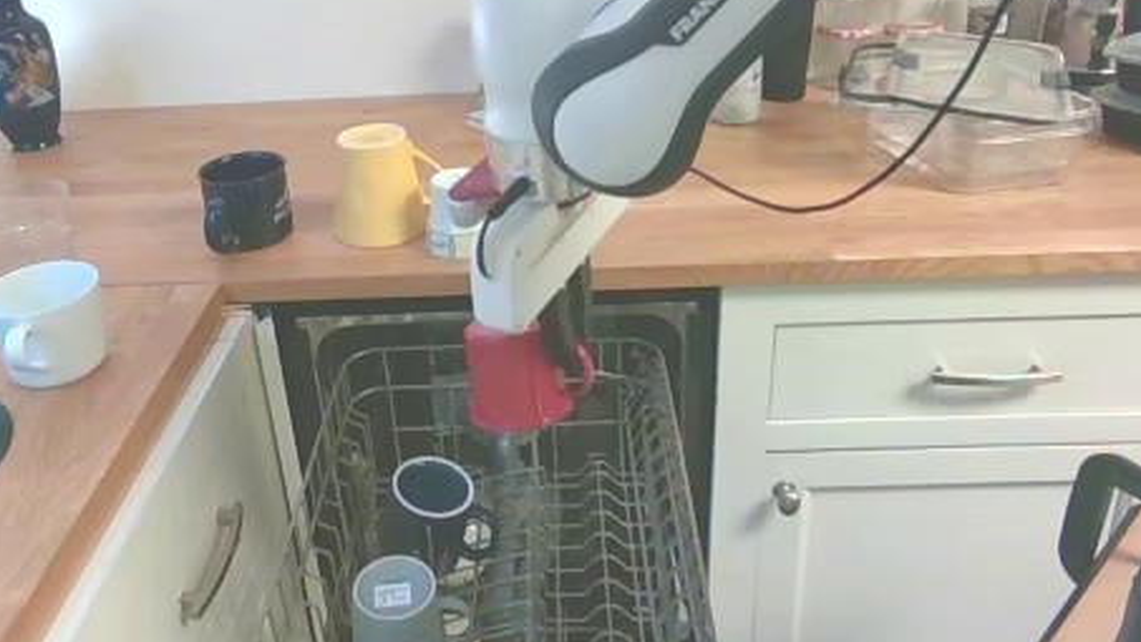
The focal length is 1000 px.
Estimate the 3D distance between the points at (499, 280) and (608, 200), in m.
0.147
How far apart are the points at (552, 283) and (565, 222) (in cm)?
4.6
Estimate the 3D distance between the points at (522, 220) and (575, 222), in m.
0.072
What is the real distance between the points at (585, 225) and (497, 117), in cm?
12.3
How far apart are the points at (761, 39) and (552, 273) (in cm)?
26.9
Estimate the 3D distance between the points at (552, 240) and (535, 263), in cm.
3.0
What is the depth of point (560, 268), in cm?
74.2
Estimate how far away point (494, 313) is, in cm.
70.9
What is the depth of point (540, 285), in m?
0.719
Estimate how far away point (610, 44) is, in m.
0.550
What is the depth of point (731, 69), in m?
0.529
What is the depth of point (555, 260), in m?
0.733
